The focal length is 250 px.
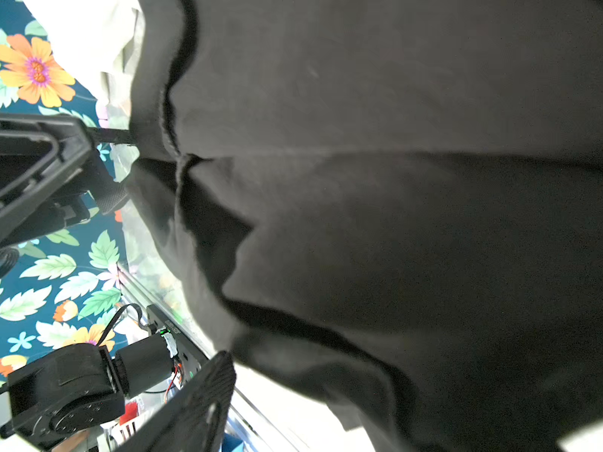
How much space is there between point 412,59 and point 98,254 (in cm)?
73.0

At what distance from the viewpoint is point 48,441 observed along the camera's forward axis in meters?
0.297

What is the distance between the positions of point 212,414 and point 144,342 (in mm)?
374

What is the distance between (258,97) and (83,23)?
39.3 cm

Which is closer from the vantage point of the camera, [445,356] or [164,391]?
[445,356]

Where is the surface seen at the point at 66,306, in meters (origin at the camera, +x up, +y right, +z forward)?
(-0.155, -0.479, 0.601)

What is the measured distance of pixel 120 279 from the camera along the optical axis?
0.650m

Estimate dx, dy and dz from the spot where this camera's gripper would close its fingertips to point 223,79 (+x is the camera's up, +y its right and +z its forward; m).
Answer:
(0.101, -0.041, 0.007)

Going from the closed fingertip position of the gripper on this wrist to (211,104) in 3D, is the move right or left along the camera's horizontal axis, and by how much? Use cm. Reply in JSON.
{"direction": "left", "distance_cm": 4.8}

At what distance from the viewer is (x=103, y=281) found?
635mm

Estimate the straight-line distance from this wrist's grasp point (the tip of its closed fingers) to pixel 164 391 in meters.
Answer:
0.404

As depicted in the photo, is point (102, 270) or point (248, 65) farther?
point (102, 270)

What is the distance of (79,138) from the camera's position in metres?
0.128

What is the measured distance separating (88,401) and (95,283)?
0.378m

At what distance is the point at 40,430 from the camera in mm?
293

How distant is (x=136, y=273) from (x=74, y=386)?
252 mm

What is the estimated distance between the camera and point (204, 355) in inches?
14.00

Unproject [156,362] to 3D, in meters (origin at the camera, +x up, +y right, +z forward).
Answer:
(-0.174, -0.193, 0.381)

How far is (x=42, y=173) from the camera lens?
0.129m

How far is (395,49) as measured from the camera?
0.220 ft

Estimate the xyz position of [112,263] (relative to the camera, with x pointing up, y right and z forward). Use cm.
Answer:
(-7.9, -42.0, 64.0)

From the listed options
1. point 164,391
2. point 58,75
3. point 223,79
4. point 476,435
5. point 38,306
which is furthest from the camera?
point 38,306

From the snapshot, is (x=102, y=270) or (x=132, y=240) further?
(x=102, y=270)

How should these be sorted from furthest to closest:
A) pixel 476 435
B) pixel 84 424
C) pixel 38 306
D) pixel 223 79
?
pixel 38 306, pixel 84 424, pixel 223 79, pixel 476 435

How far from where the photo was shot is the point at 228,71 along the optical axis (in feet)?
0.326

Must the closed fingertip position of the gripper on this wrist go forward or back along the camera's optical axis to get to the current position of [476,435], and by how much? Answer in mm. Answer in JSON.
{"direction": "back", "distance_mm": 19}

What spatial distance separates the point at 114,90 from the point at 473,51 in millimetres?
561
